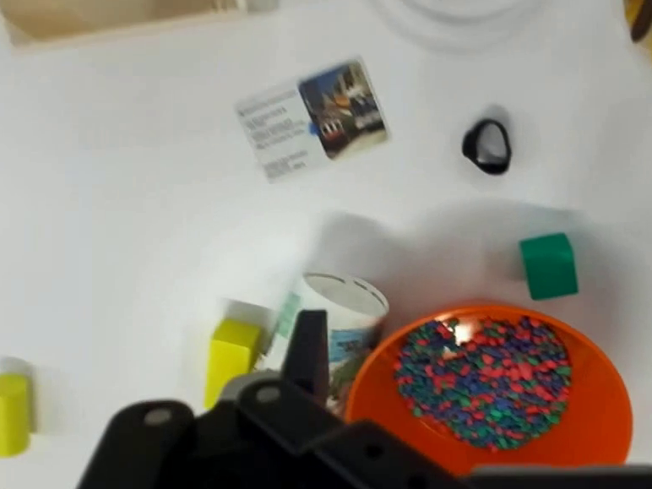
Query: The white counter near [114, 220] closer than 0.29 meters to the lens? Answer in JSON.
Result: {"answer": false}
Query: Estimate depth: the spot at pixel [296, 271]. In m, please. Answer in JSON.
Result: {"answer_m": 0.438}
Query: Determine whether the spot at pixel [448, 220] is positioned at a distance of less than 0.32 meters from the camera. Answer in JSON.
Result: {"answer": false}
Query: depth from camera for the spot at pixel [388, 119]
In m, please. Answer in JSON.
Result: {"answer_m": 0.382}
